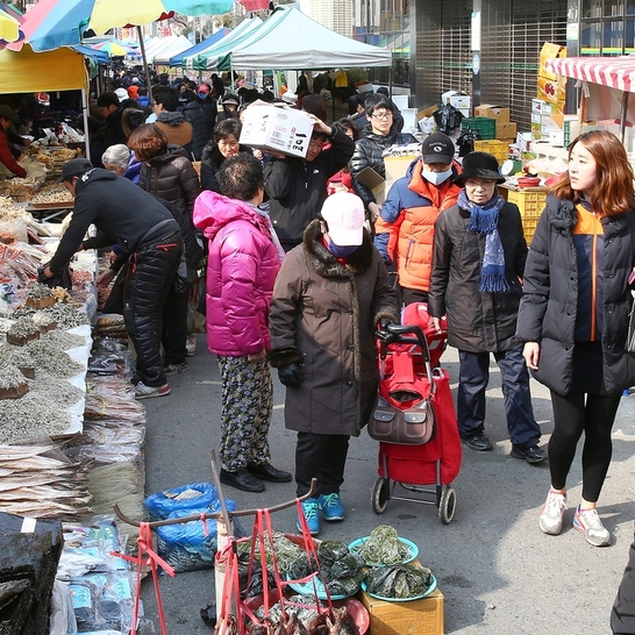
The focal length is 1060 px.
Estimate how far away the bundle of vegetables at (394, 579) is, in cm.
448.4
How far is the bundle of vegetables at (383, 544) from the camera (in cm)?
471.1
